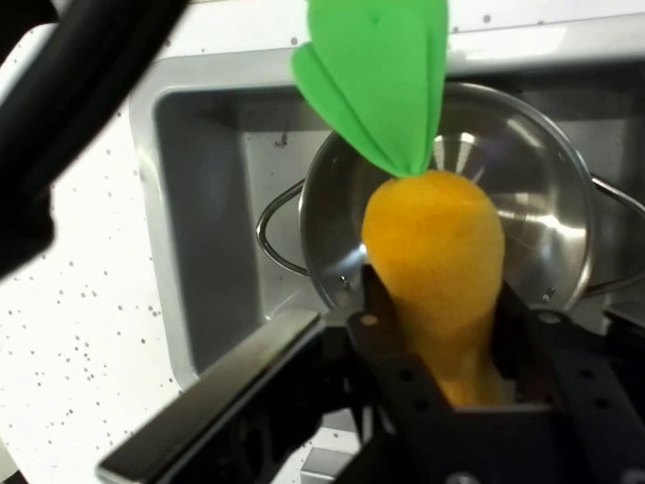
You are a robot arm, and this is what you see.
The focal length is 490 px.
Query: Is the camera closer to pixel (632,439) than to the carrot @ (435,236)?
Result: Yes
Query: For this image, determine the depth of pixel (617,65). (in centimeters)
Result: 16.9 centimeters
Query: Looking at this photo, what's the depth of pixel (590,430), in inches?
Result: 3.1 inches
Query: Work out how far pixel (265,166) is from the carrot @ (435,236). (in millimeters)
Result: 175 millimeters
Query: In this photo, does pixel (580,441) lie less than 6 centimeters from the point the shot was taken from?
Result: No
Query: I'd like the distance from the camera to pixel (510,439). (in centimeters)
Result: 8.6 centimeters
